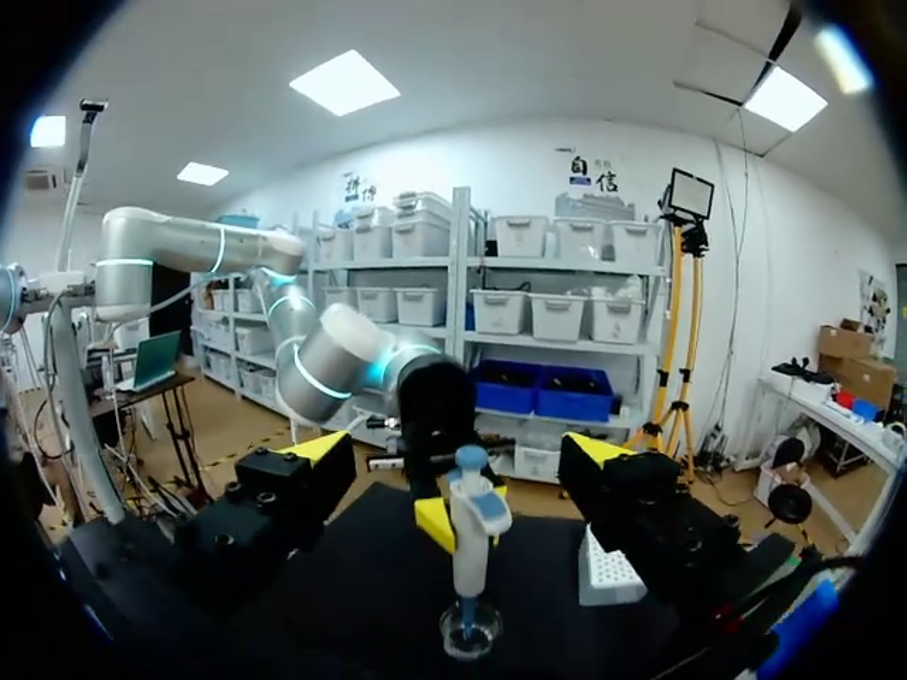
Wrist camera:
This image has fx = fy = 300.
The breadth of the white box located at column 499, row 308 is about 0.8 feet.
